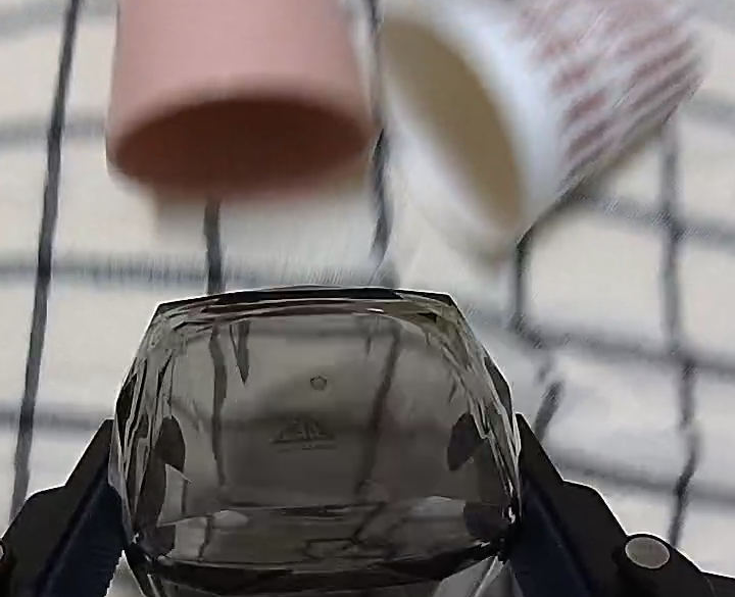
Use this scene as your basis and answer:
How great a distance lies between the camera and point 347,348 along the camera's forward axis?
0.323ft

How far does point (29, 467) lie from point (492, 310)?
0.162 m

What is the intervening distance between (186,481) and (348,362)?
31mm

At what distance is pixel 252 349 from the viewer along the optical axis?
0.096m

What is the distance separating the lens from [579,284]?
0.662 ft

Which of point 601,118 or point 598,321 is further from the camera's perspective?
point 598,321

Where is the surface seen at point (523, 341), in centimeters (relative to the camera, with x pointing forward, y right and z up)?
(19.7, 5.0, -1.4)

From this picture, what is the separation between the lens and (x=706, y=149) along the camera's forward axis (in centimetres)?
21.2

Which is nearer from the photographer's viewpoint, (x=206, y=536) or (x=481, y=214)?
(x=206, y=536)

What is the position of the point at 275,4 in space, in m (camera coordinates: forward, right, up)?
(0.139, -0.021, 0.071)

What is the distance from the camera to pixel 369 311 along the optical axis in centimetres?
10.5

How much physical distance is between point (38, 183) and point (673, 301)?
0.227 metres

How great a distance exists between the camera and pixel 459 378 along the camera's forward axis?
99 millimetres

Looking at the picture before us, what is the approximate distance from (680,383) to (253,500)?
171 millimetres

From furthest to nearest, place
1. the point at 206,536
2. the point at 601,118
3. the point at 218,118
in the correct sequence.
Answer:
1. the point at 218,118
2. the point at 601,118
3. the point at 206,536

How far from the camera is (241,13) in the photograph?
13.7 cm

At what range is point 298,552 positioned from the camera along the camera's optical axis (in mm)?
76

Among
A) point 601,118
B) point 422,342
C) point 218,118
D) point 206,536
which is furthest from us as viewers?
point 218,118

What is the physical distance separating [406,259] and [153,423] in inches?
4.89

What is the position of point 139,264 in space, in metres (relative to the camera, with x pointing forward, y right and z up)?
(0.196, -0.074, 0.011)

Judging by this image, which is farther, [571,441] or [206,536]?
[571,441]

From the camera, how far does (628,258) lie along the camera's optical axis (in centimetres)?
20.4

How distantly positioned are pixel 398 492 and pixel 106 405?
0.449 ft
